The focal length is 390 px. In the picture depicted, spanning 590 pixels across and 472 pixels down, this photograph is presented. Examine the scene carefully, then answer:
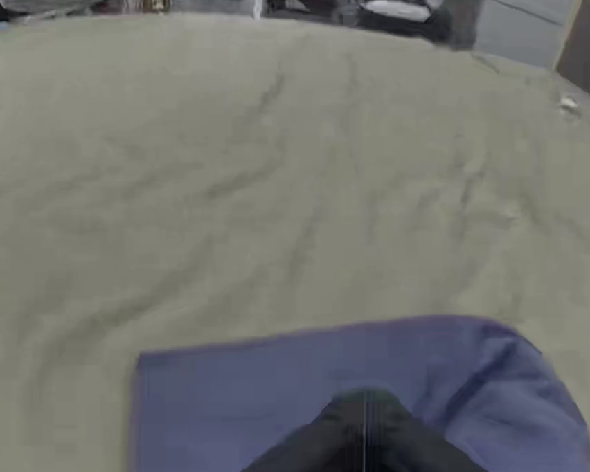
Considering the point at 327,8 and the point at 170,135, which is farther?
the point at 327,8

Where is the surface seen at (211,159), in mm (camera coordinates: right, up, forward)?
(-84, 75, 383)

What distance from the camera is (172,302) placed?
0.25m

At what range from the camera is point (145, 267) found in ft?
0.89

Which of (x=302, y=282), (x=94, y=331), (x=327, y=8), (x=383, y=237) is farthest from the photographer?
(x=327, y=8)

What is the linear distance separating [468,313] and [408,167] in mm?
199

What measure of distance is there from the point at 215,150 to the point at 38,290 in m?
0.22

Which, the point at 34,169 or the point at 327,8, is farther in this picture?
the point at 327,8

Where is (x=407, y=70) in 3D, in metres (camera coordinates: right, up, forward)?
(0.213, 0.329, 0.710)

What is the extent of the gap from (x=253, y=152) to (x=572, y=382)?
35.6cm

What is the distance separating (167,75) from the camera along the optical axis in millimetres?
542

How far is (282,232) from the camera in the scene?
12.31 inches

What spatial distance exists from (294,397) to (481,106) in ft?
2.01

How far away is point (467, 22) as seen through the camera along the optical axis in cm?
279.9

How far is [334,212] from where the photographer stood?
34.0 centimetres

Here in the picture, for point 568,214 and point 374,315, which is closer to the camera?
point 374,315

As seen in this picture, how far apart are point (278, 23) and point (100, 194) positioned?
2.407ft

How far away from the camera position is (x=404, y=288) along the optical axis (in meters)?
0.28

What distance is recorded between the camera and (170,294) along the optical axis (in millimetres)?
257

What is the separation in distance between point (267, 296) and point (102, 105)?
36.0 centimetres

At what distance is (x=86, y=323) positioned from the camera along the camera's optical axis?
23.1cm

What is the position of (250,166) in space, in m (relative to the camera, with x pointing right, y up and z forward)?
(-0.044, 0.067, 0.379)

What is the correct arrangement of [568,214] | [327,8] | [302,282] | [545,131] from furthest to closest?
[327,8] → [545,131] → [568,214] → [302,282]
